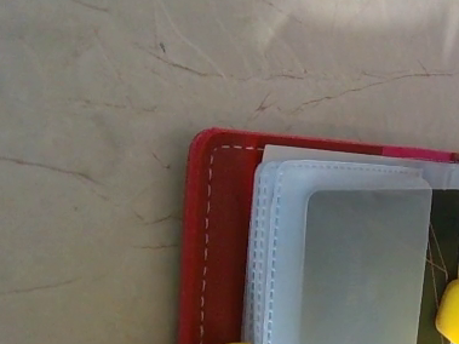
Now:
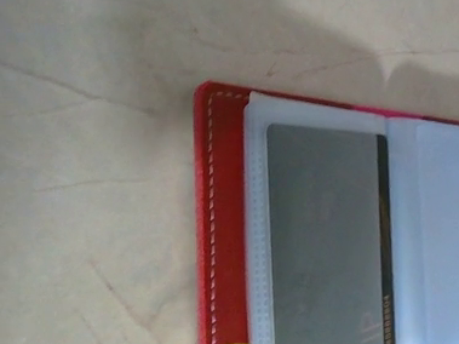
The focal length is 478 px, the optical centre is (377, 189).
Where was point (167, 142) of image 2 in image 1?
[110, 219]
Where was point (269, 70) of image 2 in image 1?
[261, 103]
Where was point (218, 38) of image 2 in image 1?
[195, 57]
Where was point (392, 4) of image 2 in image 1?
[411, 14]
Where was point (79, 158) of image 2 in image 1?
out of view
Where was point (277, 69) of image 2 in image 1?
[272, 101]
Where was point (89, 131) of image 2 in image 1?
out of view
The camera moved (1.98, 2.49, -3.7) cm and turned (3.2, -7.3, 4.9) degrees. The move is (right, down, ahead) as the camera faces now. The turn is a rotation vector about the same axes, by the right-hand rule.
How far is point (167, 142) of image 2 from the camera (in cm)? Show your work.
Same point in image 1: (110, 219)
Lens distortion: small
Without the rotation = (110, 219) rotated by (-3.2, 7.3, -4.9) degrees = (188, 262)
Parallax in y = 262 − 142 = 120 px
Pixels from centre = 262 − 189 = 73 px
Depth = (focal length × move down − pixels from centre × move ahead) ÷ parallax = (478 × 2.49 − 73 × (-3.7)) ÷ 120 = (1190.22 − (-270.1)) ÷ 120 = 1460.32 ÷ 120 = 12.2 cm
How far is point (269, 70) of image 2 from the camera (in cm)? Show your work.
Same point in image 1: (261, 103)
Lens distortion: small
Without the rotation = (261, 103) rotated by (-3.2, 7.3, -4.9) degrees = (319, 139)
Parallax in y = 139 − 70 = 69 px
Pixels from centre = 139 − 189 = -50 px
Depth = (focal length × move down − pixels from centre × move ahead) ÷ parallax = (478 × 2.49 − (-50) × (-3.7)) ÷ 69 = (1190.22 − 185) ÷ 69 = 1005.22 ÷ 69 = 14.6 cm
